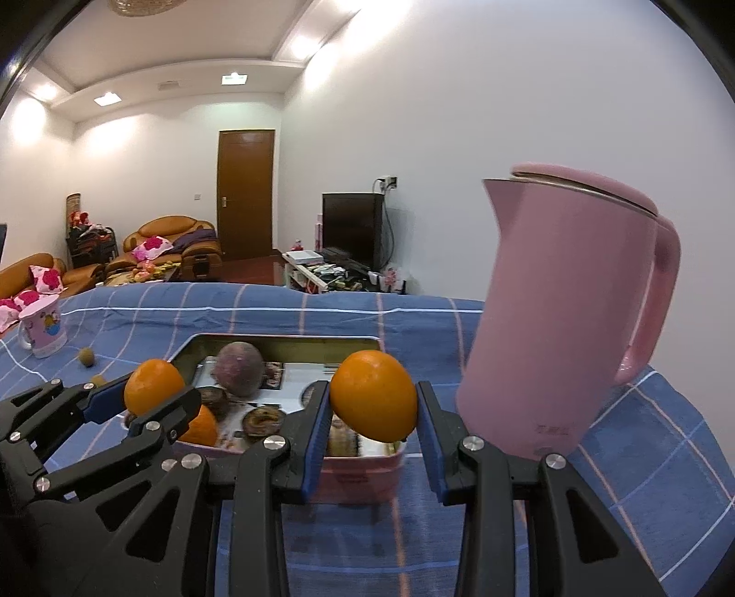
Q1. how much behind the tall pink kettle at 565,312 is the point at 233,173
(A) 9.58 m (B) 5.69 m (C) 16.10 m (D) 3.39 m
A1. D

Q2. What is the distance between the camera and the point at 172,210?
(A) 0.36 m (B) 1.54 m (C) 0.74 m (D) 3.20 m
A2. D

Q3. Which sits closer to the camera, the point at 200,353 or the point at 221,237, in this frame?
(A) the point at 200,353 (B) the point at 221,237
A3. A

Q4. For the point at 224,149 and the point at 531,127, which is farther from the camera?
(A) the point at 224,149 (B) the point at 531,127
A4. A

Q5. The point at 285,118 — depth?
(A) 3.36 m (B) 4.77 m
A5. A

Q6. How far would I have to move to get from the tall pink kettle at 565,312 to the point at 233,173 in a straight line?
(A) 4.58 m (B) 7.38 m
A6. A

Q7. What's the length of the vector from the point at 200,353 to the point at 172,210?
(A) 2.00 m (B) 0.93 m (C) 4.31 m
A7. C

